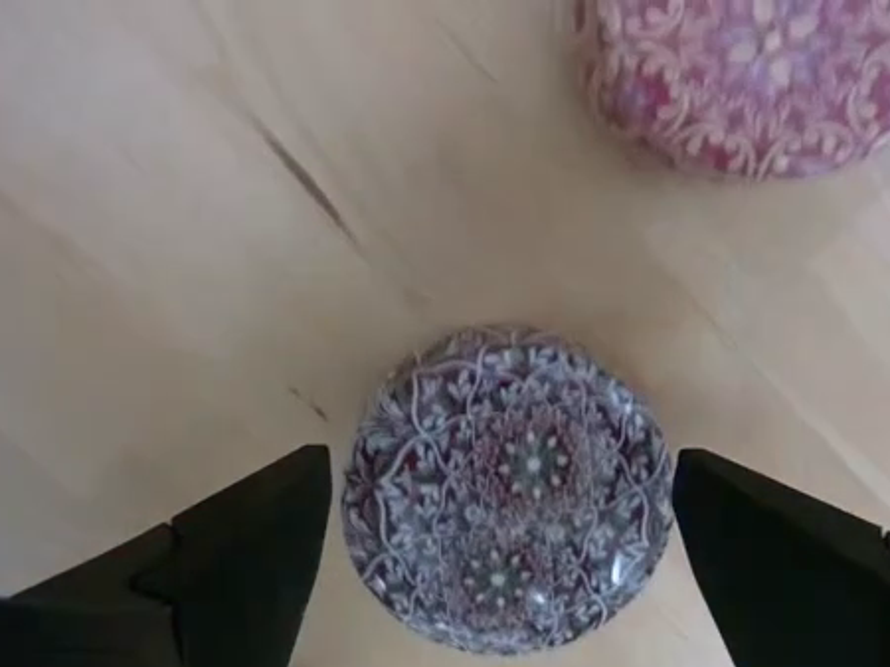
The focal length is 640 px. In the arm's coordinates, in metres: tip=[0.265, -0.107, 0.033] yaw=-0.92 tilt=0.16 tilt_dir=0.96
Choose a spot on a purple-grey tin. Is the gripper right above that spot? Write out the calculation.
Purple-grey tin: at (511, 485)
Spot straight below the gripper: (498, 457)
Error right in the picture ≈ 0.002 m
Error up in the picture ≈ -0.005 m
Picture right, in the arm's axes = (cos(yaw), sin(yaw)) = (cos(-0.92), sin(-0.92)) = (0.606, -0.796)
Picture up, in the arm's axes = (-sin(yaw), cos(yaw)) = (0.796, 0.606)
Move = error right × picture right + error up × picture up = 0.002 × (0.606, -0.796) + (-0.005) × (0.796, 0.606) = (-0.003, -0.005) m
New position = tip + move = (0.265, -0.107) + (-0.003, -0.005) = (0.262, -0.112) m
Distance to move = √((-0.003)² + (-0.005)²) = 0.006 m
Lined up (within 0.02 m)? 0.006 < 0.02, so yes
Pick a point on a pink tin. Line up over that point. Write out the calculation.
Pink tin: at (780, 80)
Spot straight below the gripper: (498, 457)
Error right in the picture ≈ 0.044 m
Error up in the picture ≈ 0.064 m
Picture right, in the arm's axes = (cos(yaw), sin(yaw)) = (cos(-0.92), sin(-0.92)) = (0.606, -0.796)
Picture up, in the arm's axes = (-sin(yaw), cos(yaw)) = (0.796, 0.606)
Move = error right × picture right + error up × picture up = 0.044 × (0.606, -0.796) + 0.064 × (0.796, 0.606) = (0.078, 0.004) m
New position = tip + move = (0.265, -0.107) + (0.078, 0.004) = (0.343, -0.103) m
Distance to move = √(0.078² + 0.004²) = 0.078 m
Lined up before moving (within 0.02 m)? 0.078 ≥ 0.02, so no
